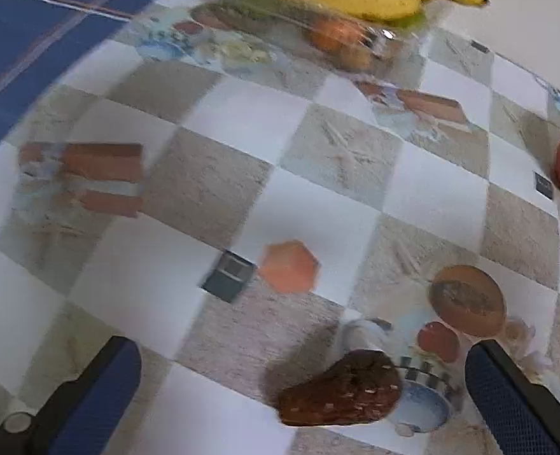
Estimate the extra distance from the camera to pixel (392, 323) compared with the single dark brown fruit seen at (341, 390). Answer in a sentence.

Behind the single dark brown fruit seen at (341, 390), at a greater camera distance, sits pixel (392, 323), by 41 mm.

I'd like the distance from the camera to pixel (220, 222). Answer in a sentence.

From where the picture was taken, pixel (220, 222) is about 208 mm away.

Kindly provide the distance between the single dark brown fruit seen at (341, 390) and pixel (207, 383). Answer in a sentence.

Measured in 3D, the distance from the single dark brown fruit seen at (341, 390) to pixel (207, 383) is 62 mm.

